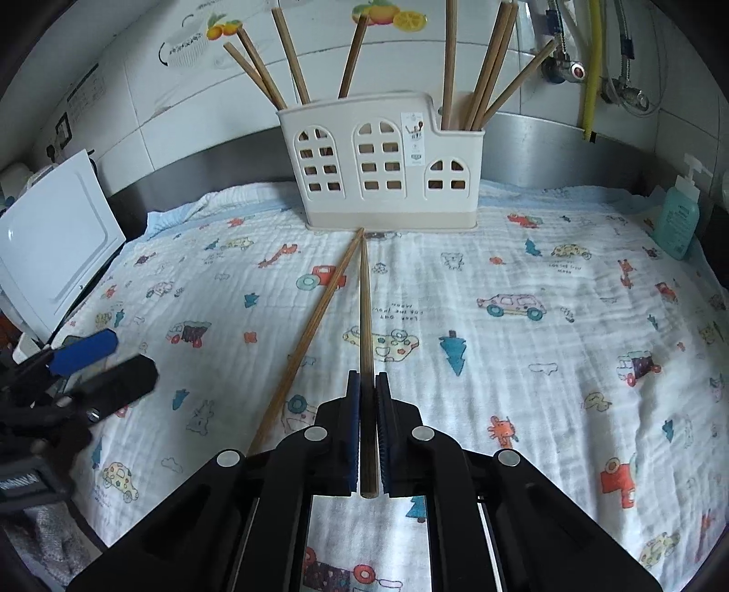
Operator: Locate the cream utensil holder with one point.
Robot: column 382, row 169
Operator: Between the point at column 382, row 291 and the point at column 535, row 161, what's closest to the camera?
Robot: the point at column 382, row 291
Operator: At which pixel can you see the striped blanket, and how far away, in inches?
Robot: can't see any striped blanket
